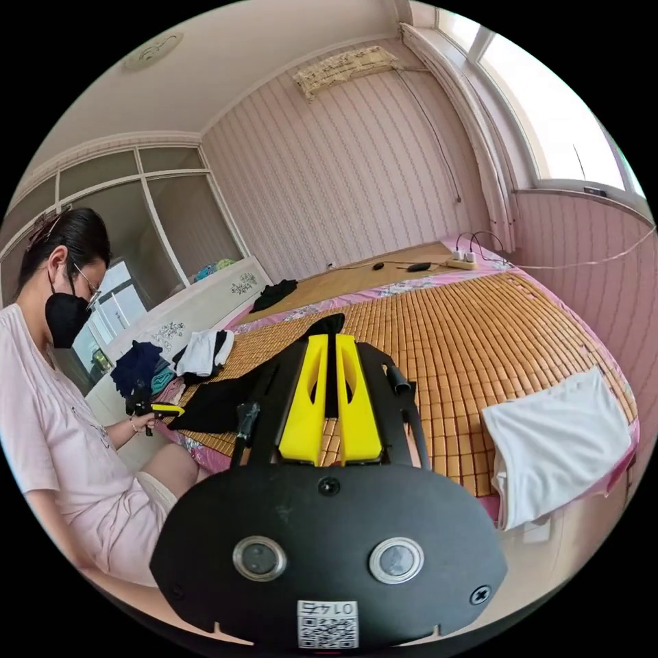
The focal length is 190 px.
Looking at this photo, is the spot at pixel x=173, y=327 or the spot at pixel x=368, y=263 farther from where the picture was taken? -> spot at pixel x=368, y=263
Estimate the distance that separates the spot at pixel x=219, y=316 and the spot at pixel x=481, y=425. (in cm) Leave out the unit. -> 185.8
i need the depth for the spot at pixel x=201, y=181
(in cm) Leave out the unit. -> 147.5
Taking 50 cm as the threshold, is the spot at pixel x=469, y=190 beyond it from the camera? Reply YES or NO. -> YES
